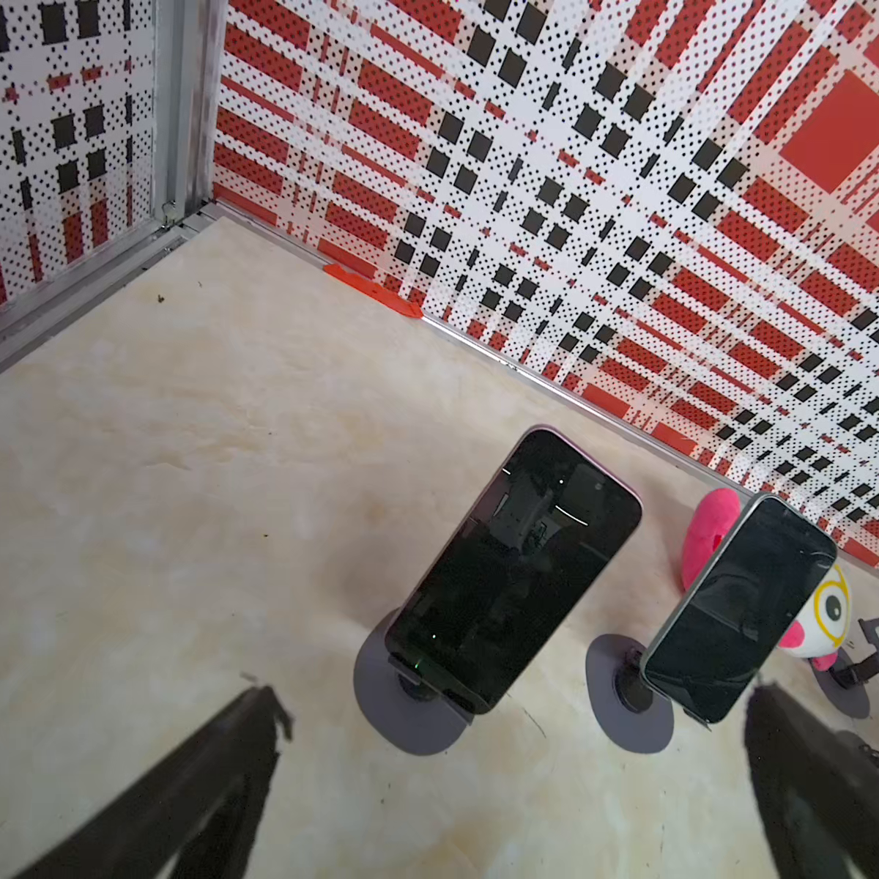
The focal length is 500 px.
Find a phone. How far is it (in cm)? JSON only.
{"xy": [537, 538], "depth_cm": 24.8}
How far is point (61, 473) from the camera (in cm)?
29.3
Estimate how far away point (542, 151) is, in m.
0.477
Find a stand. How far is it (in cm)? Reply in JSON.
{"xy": [630, 712], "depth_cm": 38.6}
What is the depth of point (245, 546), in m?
0.319
